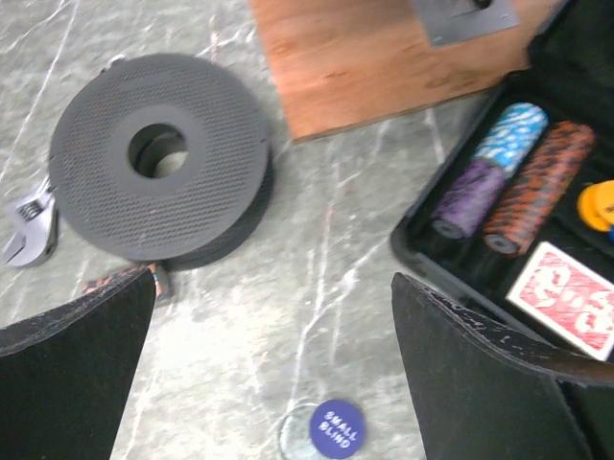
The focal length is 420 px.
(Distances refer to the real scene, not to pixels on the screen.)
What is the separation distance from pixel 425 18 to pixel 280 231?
0.283 meters

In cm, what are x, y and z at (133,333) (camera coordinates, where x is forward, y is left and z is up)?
(12.7, 5.4, -3.3)

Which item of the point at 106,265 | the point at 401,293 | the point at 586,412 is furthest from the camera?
the point at 106,265

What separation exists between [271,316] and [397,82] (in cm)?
27.5

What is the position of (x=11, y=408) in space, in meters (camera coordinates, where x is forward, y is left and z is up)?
(0.070, 0.052, -0.032)

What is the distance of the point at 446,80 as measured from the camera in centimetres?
44.2

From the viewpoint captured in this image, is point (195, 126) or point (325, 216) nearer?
point (195, 126)

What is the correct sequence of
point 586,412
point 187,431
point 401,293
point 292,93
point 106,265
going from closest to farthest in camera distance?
point 586,412, point 401,293, point 187,431, point 106,265, point 292,93

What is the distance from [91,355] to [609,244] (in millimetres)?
449

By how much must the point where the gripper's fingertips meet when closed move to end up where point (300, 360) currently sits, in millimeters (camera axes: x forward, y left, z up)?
(234, -7, -103)

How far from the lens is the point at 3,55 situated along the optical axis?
1.533ft

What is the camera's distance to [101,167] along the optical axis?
1.184 feet

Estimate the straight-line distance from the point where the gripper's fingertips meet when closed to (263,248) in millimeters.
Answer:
262

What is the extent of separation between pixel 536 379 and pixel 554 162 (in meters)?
0.378

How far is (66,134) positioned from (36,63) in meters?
0.171

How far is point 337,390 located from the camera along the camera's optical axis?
376 millimetres

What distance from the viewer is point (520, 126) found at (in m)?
0.389

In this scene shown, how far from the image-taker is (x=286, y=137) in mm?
438

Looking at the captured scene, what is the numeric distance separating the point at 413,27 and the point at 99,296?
45.6 centimetres

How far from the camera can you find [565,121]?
0.400 metres

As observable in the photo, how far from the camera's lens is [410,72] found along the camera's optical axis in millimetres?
444

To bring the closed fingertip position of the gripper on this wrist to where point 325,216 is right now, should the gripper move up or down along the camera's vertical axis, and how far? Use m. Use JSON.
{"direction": "up", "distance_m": 0.032}

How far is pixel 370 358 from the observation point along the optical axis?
1.258ft

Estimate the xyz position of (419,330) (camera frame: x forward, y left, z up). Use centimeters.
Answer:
(11.9, -3.2, -2.9)

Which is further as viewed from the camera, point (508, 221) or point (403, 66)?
point (403, 66)

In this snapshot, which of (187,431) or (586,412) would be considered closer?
(586,412)

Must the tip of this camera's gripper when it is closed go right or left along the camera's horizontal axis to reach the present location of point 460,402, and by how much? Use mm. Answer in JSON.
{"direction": "right", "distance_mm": 46}
